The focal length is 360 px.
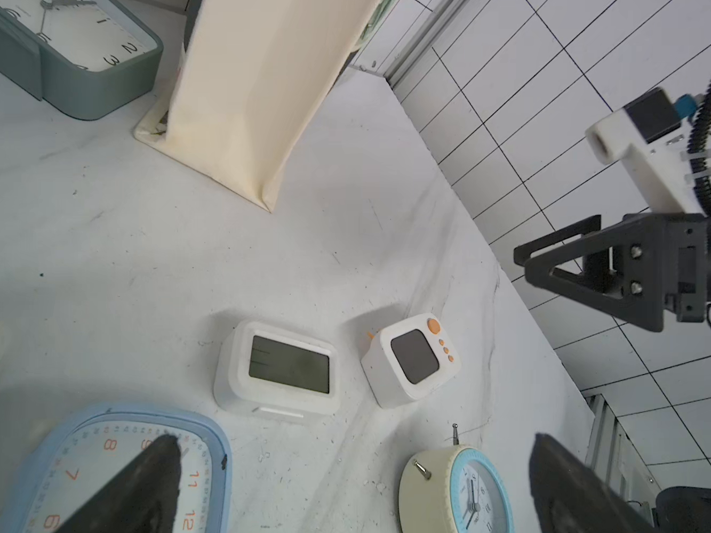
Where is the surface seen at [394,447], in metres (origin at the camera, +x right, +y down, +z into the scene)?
(0.034, 0.150, 0.329)

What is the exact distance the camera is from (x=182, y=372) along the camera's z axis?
24.1 centimetres

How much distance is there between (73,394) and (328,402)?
0.156m

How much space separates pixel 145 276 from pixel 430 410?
11.42 inches

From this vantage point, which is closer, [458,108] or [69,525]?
[69,525]

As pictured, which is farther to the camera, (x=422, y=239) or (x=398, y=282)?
(x=422, y=239)

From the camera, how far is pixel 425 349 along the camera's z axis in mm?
357

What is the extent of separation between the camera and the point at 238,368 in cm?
23.7

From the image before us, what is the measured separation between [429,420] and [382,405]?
6.4 centimetres

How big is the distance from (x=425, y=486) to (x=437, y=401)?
0.115 m

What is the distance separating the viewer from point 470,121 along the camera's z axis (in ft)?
2.327

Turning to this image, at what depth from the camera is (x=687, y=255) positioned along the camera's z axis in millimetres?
214

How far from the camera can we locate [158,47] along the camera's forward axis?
0.301 meters

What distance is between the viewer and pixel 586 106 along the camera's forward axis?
1.932ft

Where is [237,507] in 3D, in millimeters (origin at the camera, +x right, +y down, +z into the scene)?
(-74, 140, 229)

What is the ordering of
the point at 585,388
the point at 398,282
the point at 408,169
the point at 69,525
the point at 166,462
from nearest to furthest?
the point at 69,525 → the point at 166,462 → the point at 398,282 → the point at 408,169 → the point at 585,388

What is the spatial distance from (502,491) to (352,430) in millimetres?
130

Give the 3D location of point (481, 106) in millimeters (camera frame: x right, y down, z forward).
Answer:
(244, -291, 689)

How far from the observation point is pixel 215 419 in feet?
0.796

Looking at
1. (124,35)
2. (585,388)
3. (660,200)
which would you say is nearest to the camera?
(660,200)

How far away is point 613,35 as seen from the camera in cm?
55.0

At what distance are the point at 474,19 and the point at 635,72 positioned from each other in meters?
0.285

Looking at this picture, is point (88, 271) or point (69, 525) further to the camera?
point (88, 271)
